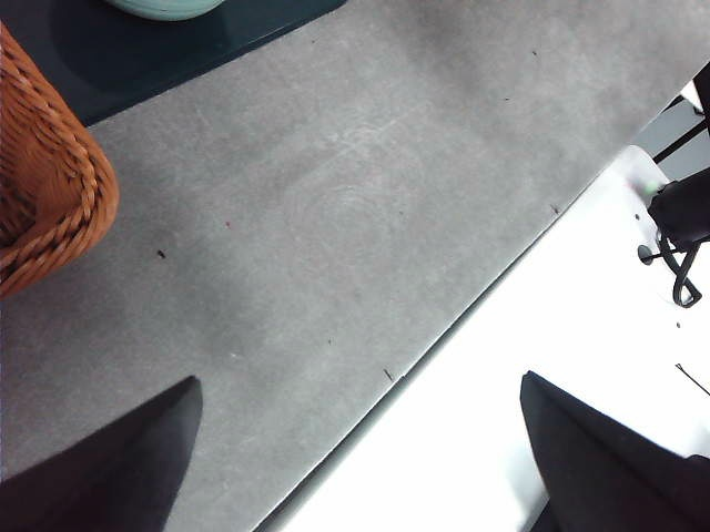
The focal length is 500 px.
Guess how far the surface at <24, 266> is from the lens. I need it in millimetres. 204 mm
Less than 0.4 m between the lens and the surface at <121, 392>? yes
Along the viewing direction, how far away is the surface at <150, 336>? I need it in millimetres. 275 mm
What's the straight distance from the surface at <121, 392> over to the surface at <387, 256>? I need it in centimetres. 18.3 cm
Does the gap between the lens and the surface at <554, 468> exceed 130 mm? no
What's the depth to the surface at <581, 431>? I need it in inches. 3.6 in
